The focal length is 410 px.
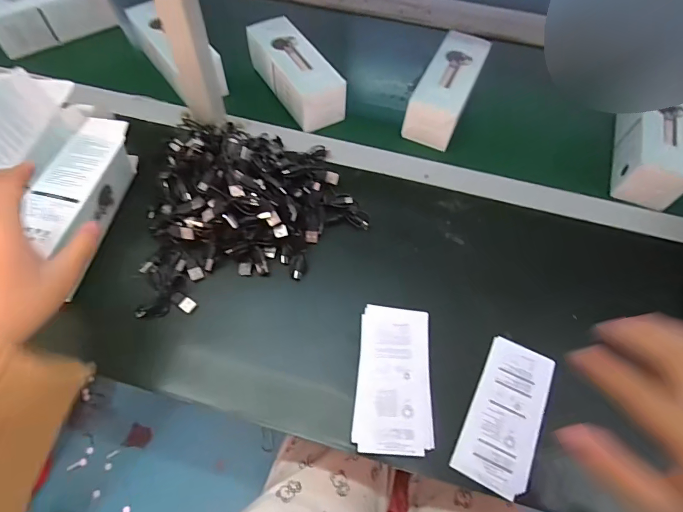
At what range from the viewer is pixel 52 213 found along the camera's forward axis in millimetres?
382

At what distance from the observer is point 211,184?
40.0 cm

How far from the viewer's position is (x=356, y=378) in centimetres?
36.7

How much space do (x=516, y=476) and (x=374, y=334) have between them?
165 mm

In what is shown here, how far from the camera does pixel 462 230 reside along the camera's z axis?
1.480 ft

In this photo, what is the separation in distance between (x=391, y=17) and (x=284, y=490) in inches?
27.42

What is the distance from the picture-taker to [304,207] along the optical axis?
434mm

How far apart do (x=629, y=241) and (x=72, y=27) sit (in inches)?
32.17

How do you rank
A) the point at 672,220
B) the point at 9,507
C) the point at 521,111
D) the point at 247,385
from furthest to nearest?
the point at 521,111 > the point at 672,220 > the point at 247,385 > the point at 9,507

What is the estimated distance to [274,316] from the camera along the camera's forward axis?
41.0 centimetres

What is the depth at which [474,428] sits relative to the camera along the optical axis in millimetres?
359

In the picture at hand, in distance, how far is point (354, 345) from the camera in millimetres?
383

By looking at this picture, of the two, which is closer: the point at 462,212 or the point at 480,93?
the point at 462,212

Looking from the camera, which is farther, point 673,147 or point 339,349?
point 673,147

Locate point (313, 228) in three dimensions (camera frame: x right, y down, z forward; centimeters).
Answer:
(-3.0, -2.9, 44.0)

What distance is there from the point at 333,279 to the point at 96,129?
11.92 inches

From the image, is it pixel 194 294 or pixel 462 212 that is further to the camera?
pixel 462 212

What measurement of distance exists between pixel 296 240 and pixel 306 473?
25.9 cm

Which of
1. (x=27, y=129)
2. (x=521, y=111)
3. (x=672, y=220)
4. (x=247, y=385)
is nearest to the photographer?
(x=247, y=385)

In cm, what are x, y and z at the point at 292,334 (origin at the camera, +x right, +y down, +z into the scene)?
(-4.9, 7.7, 40.1)

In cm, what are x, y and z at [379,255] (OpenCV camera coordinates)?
(4.0, -0.1, 43.4)

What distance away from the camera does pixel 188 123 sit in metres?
0.501

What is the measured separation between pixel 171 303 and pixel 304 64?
0.332 meters
